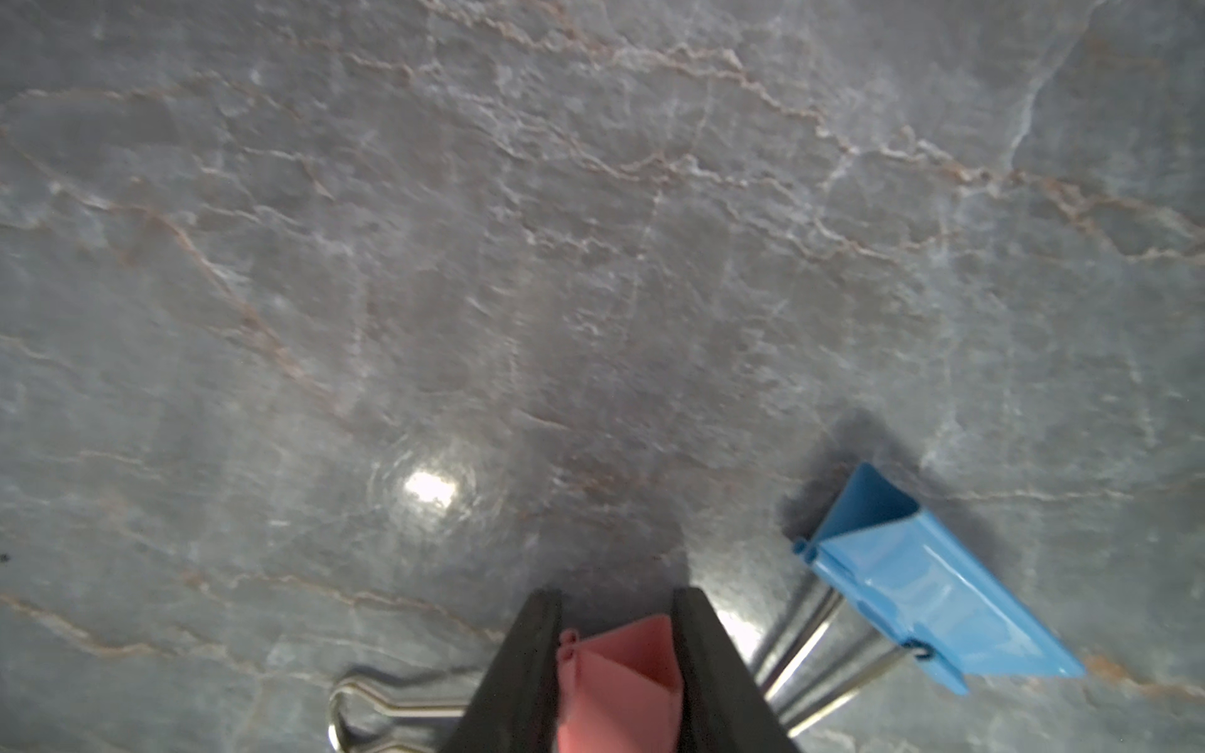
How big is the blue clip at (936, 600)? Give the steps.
Physical size: about 5.0 cm
Edge pixels: (833, 507), (1020, 675)
Size in the image = sqrt((1020 - 833)^2 + (675 - 507)^2) = 251 px
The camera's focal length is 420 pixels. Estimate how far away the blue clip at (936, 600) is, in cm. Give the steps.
Distance = focal length * physical size / size in the image = 420 * 5.0 / 251 = 8.4 cm
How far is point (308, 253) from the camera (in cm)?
8.5
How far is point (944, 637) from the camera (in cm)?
8.9
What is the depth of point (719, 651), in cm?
7.3
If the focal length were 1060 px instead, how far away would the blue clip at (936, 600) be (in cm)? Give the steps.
Distance = focal length * physical size / size in the image = 1060 * 5.0 / 251 = 21.1 cm
